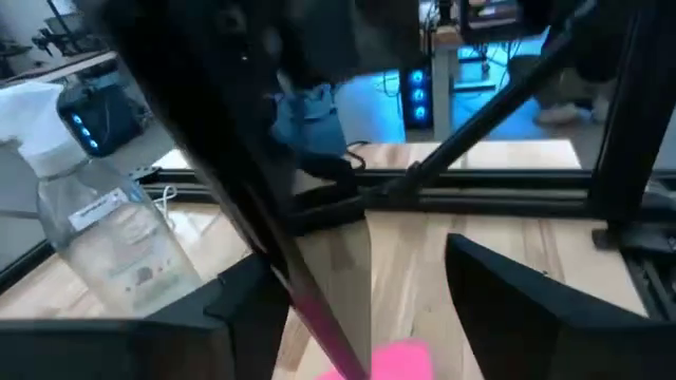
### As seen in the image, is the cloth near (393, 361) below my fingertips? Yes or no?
yes

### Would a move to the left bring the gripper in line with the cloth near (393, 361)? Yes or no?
no

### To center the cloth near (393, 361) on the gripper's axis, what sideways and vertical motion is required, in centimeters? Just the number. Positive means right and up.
3.2, -16.7

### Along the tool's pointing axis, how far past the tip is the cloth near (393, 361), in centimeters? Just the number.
11.8

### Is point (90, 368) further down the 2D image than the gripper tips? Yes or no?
yes

